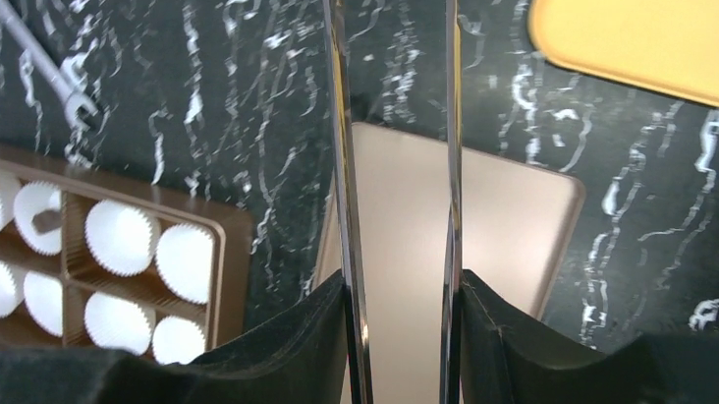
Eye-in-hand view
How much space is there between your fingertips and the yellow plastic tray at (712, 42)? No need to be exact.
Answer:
Roughly 12 inches.
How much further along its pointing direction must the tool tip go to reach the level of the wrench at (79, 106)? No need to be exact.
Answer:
Roughly 10 inches.
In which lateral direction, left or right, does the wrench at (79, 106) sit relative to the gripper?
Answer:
Left.
